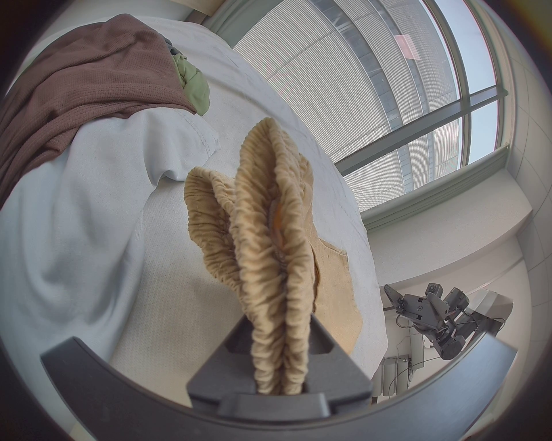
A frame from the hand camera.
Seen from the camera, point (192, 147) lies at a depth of 13.8 cm.
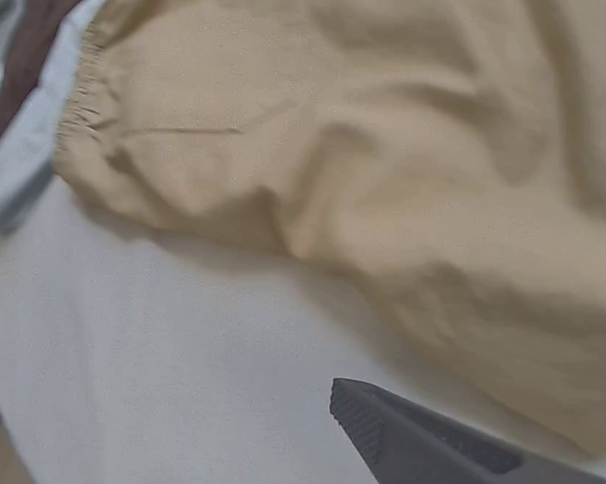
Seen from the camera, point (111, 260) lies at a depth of 22.9 cm.
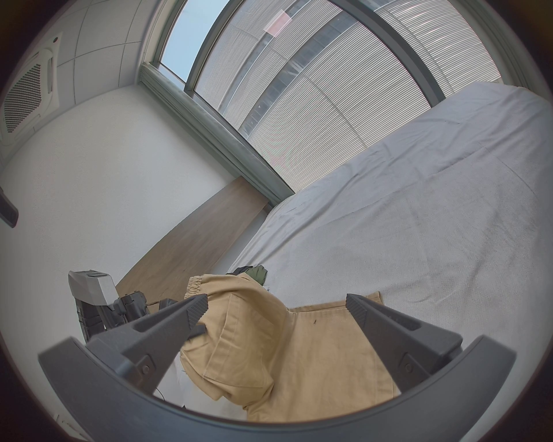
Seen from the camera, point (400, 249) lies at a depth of 23.2 cm.
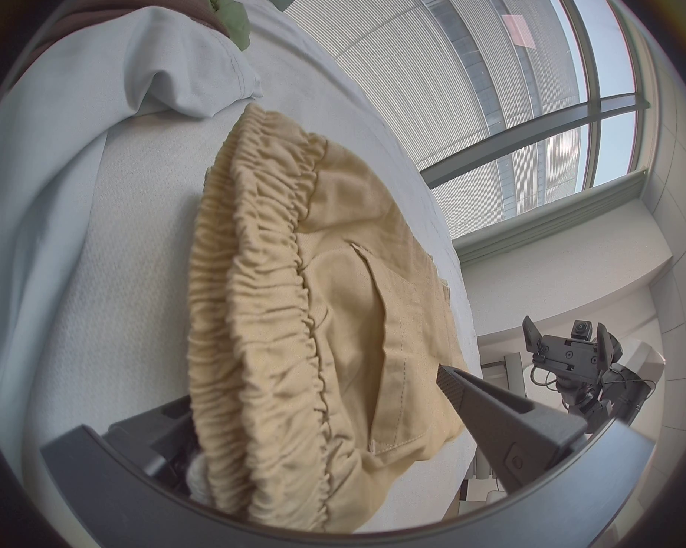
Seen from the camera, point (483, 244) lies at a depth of 153.2 cm.
